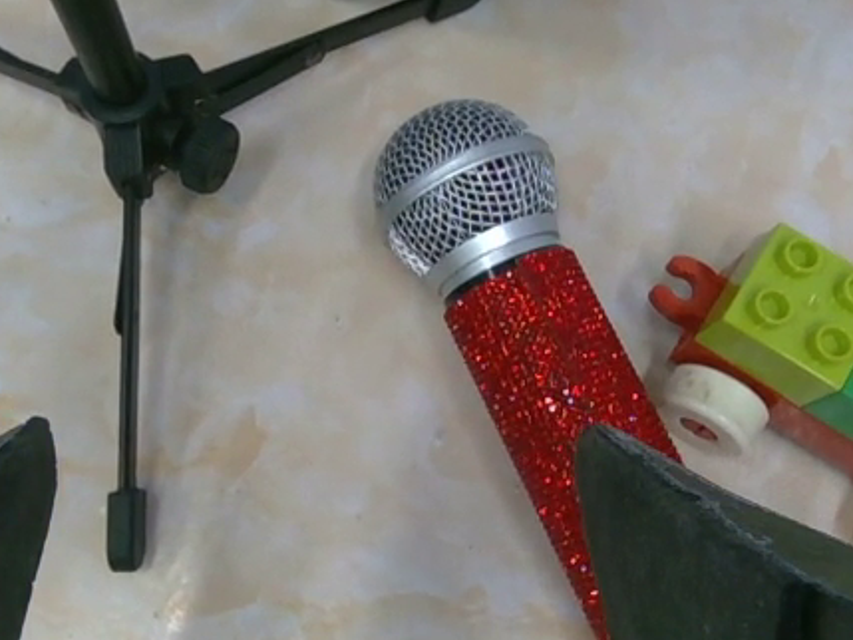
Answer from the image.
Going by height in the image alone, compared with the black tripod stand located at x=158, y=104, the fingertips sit lower.
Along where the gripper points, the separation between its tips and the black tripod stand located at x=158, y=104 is 11.4 centimetres.
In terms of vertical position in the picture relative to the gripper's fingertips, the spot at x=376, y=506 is further down.
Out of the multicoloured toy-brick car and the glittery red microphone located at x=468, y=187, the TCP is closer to the glittery red microphone.
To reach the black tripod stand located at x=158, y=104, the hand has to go left.
